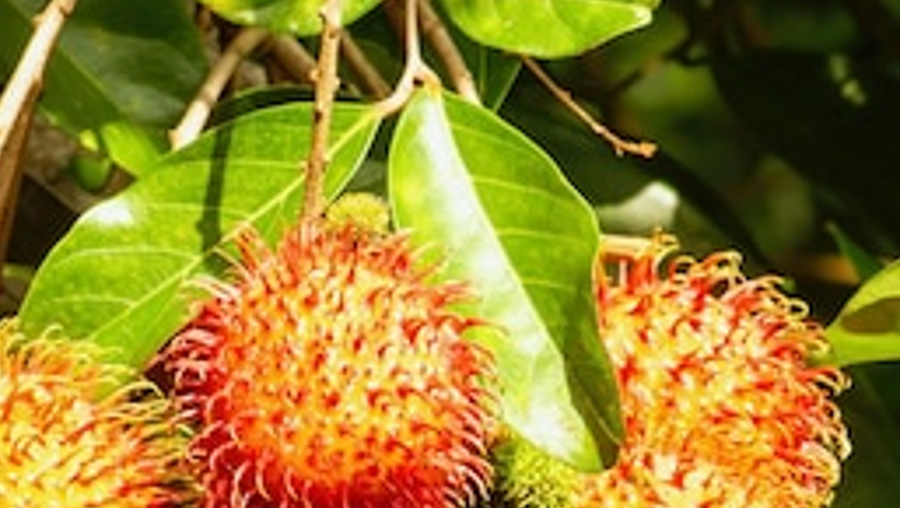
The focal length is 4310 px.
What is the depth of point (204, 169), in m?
0.655
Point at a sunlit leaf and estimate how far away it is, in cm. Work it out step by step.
Location: (513, 268)
Edge pixels: (432, 89), (604, 464)
Size in the image = sqrt((604 - 432)^2 + (464 - 89)^2) = 413 px
Actual size: about 6.1 cm
Depth = focal length * actual size / size in the image = 4310 * 6.1 / 413 = 63.7 cm
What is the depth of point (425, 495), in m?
0.608
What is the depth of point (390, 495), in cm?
60.6
